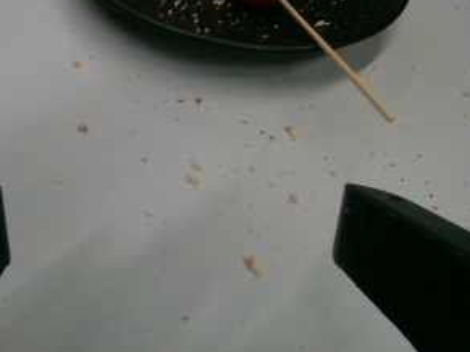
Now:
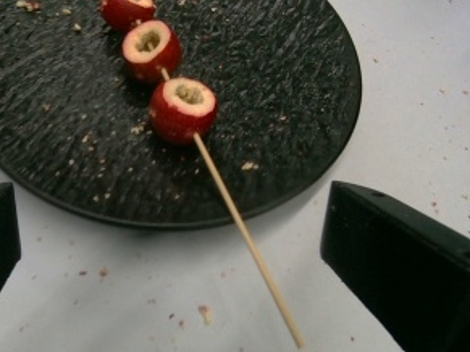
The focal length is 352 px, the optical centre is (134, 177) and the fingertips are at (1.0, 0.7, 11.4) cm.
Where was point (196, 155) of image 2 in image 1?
[277, 15]
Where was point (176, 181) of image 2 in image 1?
[261, 30]
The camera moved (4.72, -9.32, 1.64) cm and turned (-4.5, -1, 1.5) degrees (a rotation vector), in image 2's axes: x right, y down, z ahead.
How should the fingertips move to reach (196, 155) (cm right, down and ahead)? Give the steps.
In image 1: (277, 15)
Lens distortion: small
Without the rotation = (277, 15) rotated by (4.5, 1, -1.5) degrees = (285, -25)
Parallax in y = -25 - 155 = -180 px
Pixels from centre = -25 - 177 = -202 px
Depth = (focal length · move down - pixels from centre · move ahead) / parallax = (352 · (-9.32) - (-202) · 1.64) / (-180) = (-3280.64 - (-331.28)) / (-180) = -2949.36 / (-180) = 16.4 cm
Right of the camera = (x - centre x) · depth / focal length = (196 - 134) · 16.4 / 352 = 2.9 cm
Down from the camera = (y - centre y) · depth / focal length = (155 - 177) · 16.4 / 352 = -1.0 cm
Offset = (right, down, depth) - fingertips = (2.9, -1.0, 16.4) - (1.0, 0.7, 11.4) = (1.9, -1.7, 5.0) cm
Between the fingers? no
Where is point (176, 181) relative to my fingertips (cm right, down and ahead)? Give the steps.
In image 1: (261, 30)
Lens distortion: small
Without the rotation = (261, 30) rotated by (4.5, 1, -1.5) degrees = (268, -8)
Parallax in y = -8 - 181 = -189 px
Pixels from centre = -8 - 177 = -185 px
Depth = (focal length · move down - pixels from centre · move ahead) / parallax = (352 · (-9.32) - (-185) · 1.64) / (-189) = (-3280.64 - (-303.4)) / (-189) = -2977.24 / (-189) = 15.8 cm
Right of the camera = (x - centre x) · depth / focal length = (176 - 134) · 15.8 / 352 = 1.9 cm
Down from the camera = (y - centre y) · depth / focal length = (181 - 177) · 15.8 / 352 = 0.2 cm
Offset = (right, down, depth) - fingertips = (1.9, 0.2, 15.8) - (1.0, 0.7, 11.4) = (0.9, -0.5, 4.4) cm
Between the fingers? no
